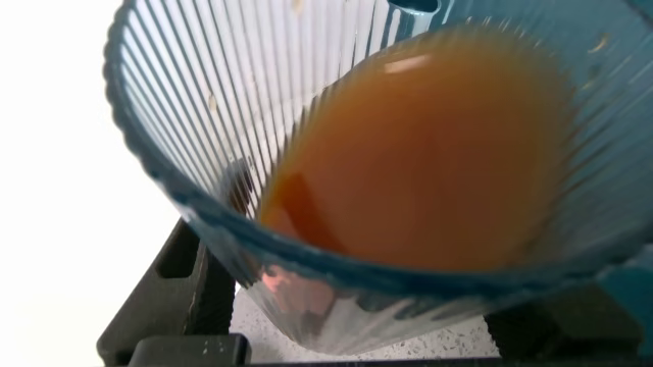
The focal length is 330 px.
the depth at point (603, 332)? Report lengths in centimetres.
6.6 centimetres
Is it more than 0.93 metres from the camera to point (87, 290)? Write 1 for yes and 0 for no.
0
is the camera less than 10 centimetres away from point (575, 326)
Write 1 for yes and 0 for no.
1
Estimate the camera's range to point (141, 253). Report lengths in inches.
15.3 inches
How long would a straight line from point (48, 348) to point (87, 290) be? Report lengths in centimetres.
8.6 centimetres
